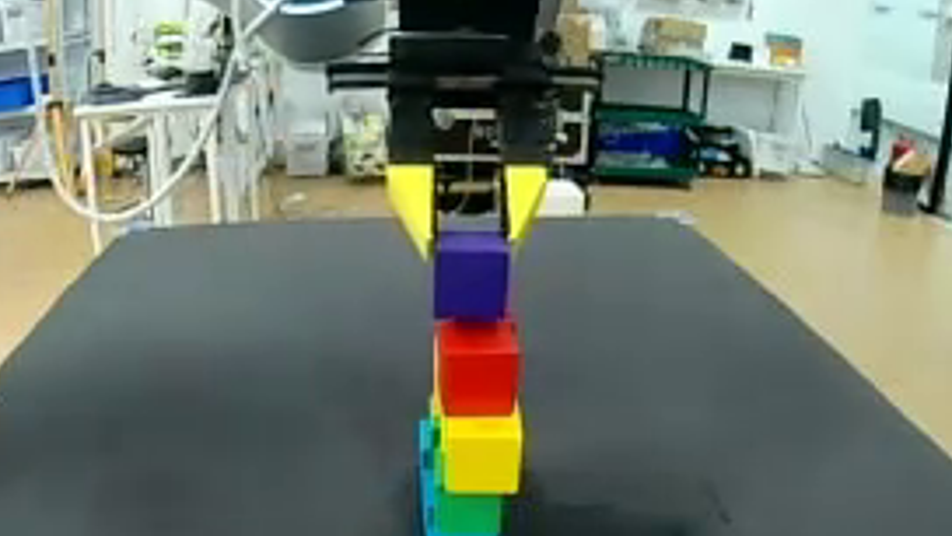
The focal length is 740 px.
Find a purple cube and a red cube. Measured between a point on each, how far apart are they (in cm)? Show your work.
Purple cube: pixel (467, 260), depth ≈ 29.8 cm
Red cube: pixel (474, 348), depth ≈ 29.7 cm
Gap across the image ≈ 3.5 cm
Depth gap = 29.8 − 29.7 = 0.1 cm
Total distance = √(gap across the image² + depth gap²) = √(3.5² + 0.1²) = 3.5 cm
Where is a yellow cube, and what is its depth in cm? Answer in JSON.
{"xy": [481, 446], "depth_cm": 29.4}
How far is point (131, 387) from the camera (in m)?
0.467
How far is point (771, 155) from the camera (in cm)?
462.1
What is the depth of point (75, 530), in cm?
32.8
